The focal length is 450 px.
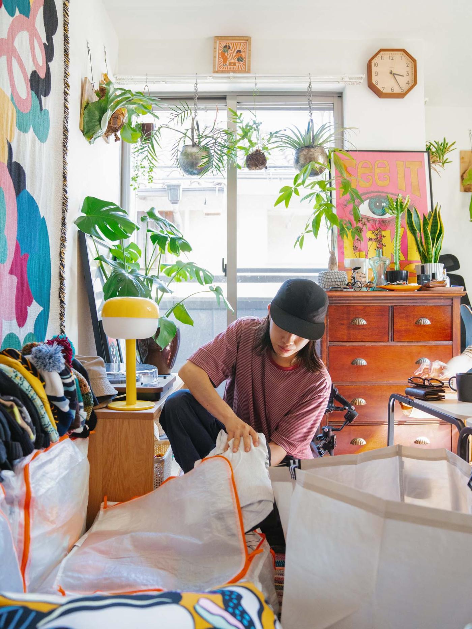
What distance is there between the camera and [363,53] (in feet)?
10.6

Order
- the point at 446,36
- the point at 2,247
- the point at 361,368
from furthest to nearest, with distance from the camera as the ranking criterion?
the point at 446,36 → the point at 361,368 → the point at 2,247

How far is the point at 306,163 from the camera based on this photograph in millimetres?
3109

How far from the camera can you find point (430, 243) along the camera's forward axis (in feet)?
9.37

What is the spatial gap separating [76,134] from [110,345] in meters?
1.11

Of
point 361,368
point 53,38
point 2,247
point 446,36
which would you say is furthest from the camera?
point 446,36

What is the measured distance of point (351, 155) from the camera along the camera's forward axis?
10.2 ft

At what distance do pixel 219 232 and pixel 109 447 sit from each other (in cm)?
221

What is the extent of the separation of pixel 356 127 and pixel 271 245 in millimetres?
1030

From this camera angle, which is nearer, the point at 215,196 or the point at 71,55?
the point at 71,55

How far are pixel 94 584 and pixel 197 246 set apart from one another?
8.73 feet

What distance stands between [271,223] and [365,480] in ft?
8.83

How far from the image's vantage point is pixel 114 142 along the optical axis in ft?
9.86

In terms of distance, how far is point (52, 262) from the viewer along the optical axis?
1.97m

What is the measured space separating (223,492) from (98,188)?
86.6 inches

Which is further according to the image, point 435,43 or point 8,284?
point 435,43

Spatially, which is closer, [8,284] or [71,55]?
[8,284]

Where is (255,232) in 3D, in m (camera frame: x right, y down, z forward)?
(0.15, -0.63, 3.45)

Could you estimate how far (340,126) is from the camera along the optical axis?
335 cm

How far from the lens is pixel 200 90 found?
3.35 metres

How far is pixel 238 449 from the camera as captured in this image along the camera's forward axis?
1211 millimetres

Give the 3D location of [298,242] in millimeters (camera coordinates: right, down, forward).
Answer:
(477, -544, 3389)

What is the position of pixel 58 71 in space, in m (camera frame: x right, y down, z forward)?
(-0.80, -1.10, 2.02)
